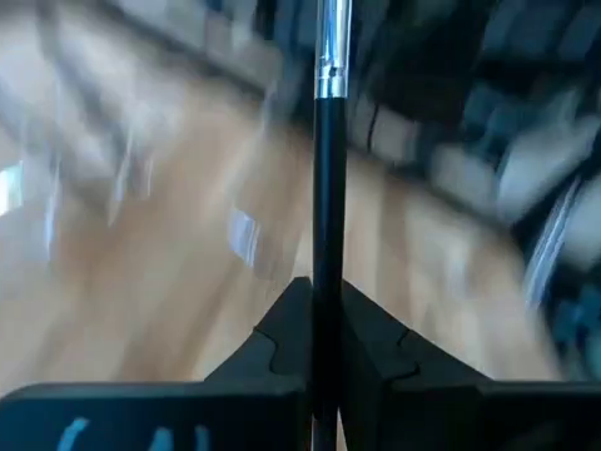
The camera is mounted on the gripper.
1. The surface at (198, 78) — depth?
From the lens, the surface at (198, 78) is about 0.544 metres away.
2. Could you estimate how far the surface at (129, 362) is from the camera?
The surface at (129, 362) is at a depth of 0.243 metres.
3. What's the 3D distance the surface at (302, 229) to the surface at (198, 78)?
Straight-line distance, the surface at (302, 229) to the surface at (198, 78): 0.278 metres.
4. Which one is farther, camera-wise: the surface at (467, 236) or the surface at (323, 307)?
Between the surface at (467, 236) and the surface at (323, 307), the one lying at greater depth is the surface at (467, 236).
5. Could you work out the distance between the surface at (467, 236) and the surface at (75, 318)?
Measured in 3D, the distance from the surface at (467, 236) to the surface at (75, 318) is 0.507 metres.
6. From this vantage point, how far off is the surface at (302, 229)?
In camera coordinates, the surface at (302, 229) has a depth of 0.416 metres.
